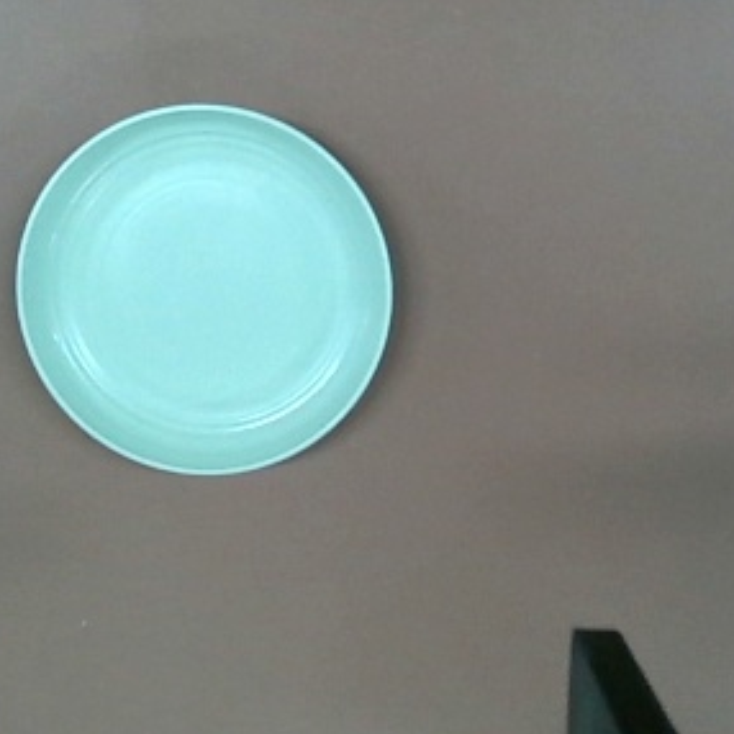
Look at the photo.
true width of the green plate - 19.8 cm
